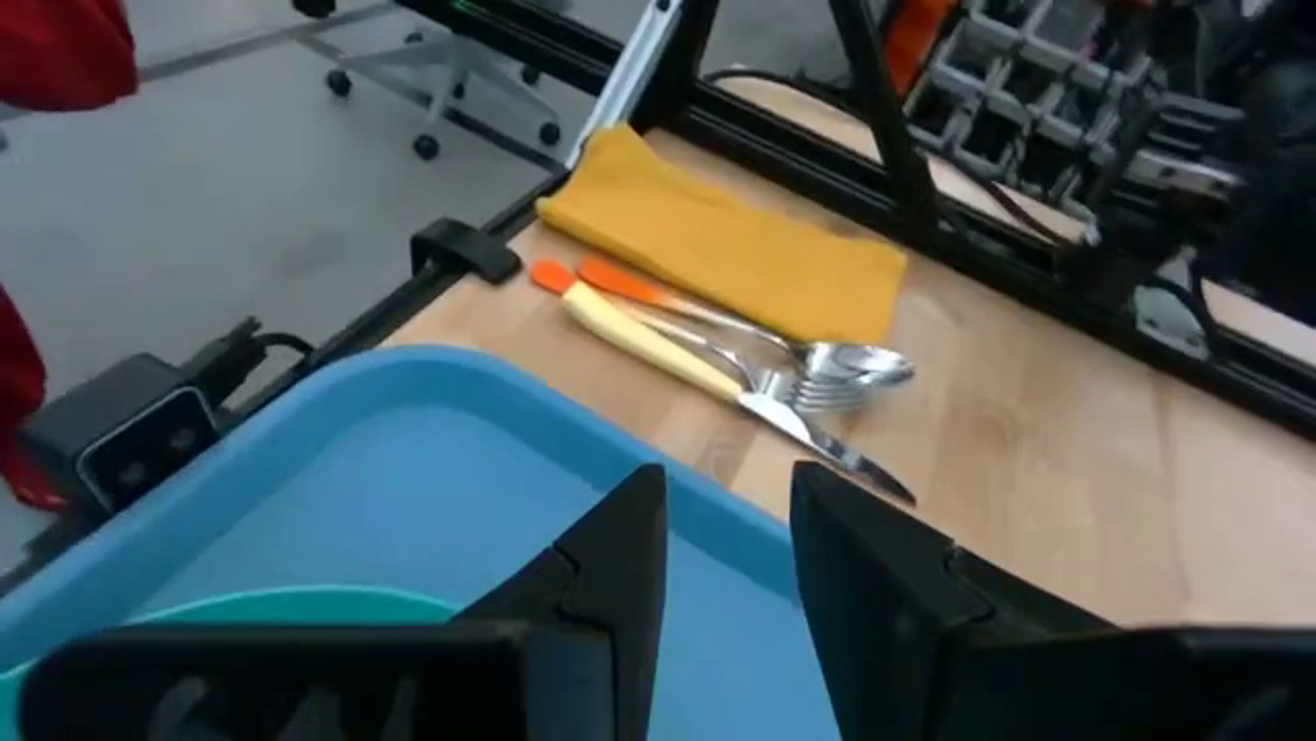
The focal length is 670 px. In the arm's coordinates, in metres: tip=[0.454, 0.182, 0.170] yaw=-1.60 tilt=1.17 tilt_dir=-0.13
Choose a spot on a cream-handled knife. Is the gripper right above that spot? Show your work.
Cream-handled knife: at (591, 309)
Where the gripper would land: below the image
Gap right in the image ~ -0.012 m
Gap up in the image ~ 0.218 m
Image right, in the arm's axes = (cos(yaw), sin(yaw)) = (cos(-1.60), sin(-1.60)) = (-0.029, -1.000)
Image up, in the arm's axes = (-sin(yaw), cos(yaw)) = (1.000, -0.029)
Move = gap right * image right + gap up * image up = -0.012 * (-0.029, -1.000) + 0.218 * (1.000, -0.029) = (0.218, 0.006) m
New position = tip + move = (0.454, 0.182) + (0.218, 0.006) = (0.672, 0.188) m
Distance to move = sqrt(0.218**2 + 0.006**2) = 0.218 m
Lined up (within 0.02 m)? 0.218 >= 0.02, so no
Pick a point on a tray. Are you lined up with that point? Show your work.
Tray: at (418, 466)
Where the gripper would land: below the image
Gap right in the image ~ -0.077 m
Gap up in the image ~ 0.112 m
Image right, in the arm's axes = (cos(yaw), sin(yaw)) = (cos(-1.60), sin(-1.60)) = (-0.029, -1.000)
Image up, in the arm's axes = (-sin(yaw), cos(yaw)) = (1.000, -0.029)
Move = gap right * image right + gap up * image up = -0.077 * (-0.029, -1.000) + 0.112 * (1.000, -0.029) = (0.114, 0.074) m
New position = tip + move = (0.454, 0.182) + (0.114, 0.074) = (0.568, 0.256) m
Distance to move = sqrt(0.114**2 + 0.074**2) = 0.136 m
Lined up (within 0.02 m)? 0.136 >= 0.02, so no
